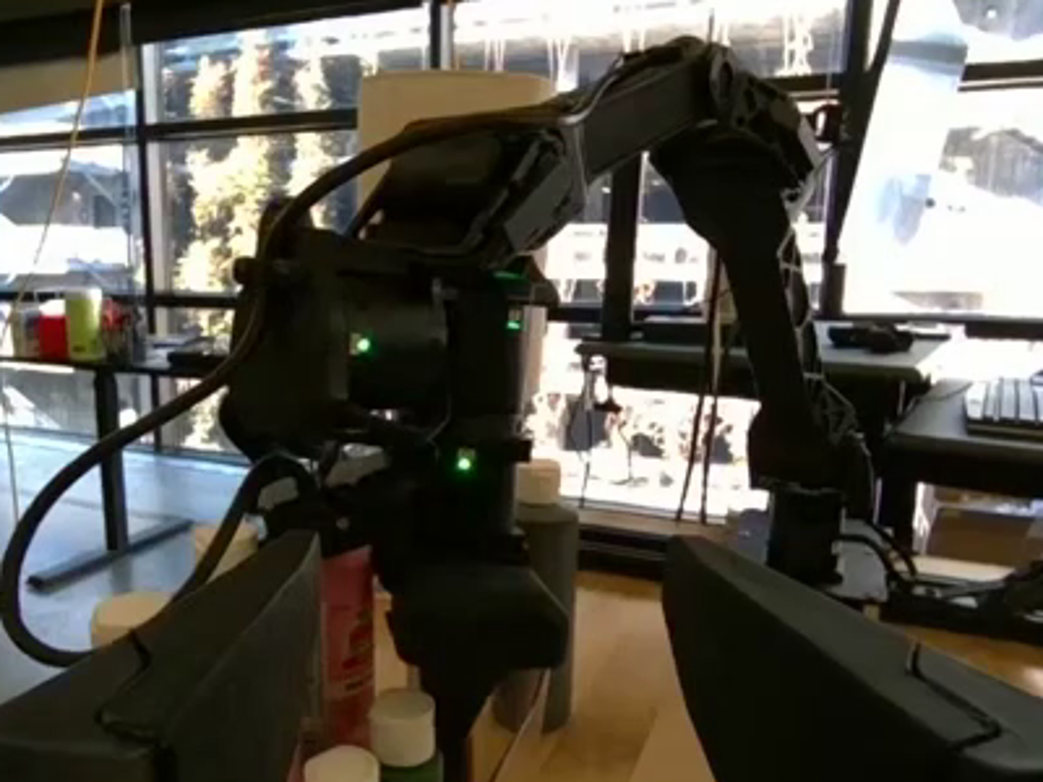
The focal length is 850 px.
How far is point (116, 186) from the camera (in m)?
4.107
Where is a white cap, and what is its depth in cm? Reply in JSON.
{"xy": [400, 712], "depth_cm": 34.2}
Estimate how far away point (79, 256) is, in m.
4.267
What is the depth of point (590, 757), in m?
0.487
